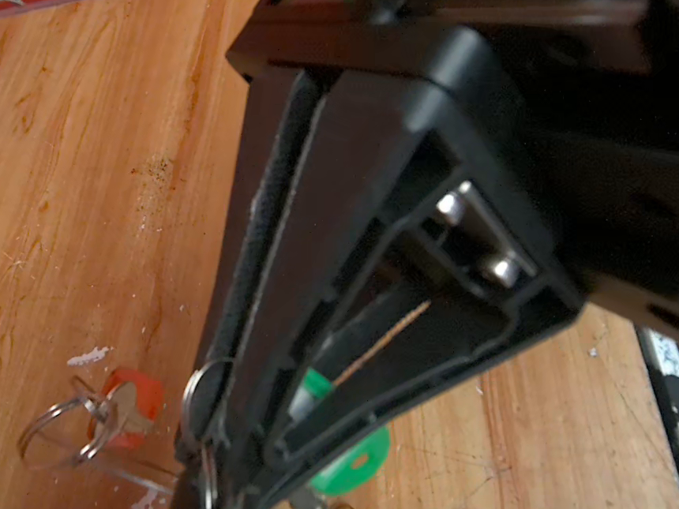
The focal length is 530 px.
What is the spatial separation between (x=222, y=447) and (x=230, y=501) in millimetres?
16

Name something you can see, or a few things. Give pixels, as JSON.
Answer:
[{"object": "green key", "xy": [351, 465]}]

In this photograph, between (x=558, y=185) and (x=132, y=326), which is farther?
(x=132, y=326)

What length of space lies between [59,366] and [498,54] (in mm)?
318

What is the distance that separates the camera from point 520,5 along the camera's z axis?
8.4 cm

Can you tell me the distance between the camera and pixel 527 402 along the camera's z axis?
0.945ft

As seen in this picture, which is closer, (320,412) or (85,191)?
(320,412)

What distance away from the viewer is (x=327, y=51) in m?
0.098

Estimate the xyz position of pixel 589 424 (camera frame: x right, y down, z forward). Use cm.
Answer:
(10.5, 6.9, 28.2)

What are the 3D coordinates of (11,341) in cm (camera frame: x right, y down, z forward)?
(-22.3, 5.7, 32.8)

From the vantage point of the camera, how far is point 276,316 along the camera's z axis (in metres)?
0.095

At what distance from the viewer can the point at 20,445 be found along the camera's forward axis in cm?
28.7

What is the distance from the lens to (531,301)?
0.119 meters

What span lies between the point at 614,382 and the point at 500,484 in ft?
0.228

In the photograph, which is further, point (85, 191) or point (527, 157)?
point (85, 191)

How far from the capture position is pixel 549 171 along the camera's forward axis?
10.0cm

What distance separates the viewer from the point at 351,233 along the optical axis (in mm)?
87

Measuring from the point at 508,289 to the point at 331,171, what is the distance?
4.3 centimetres
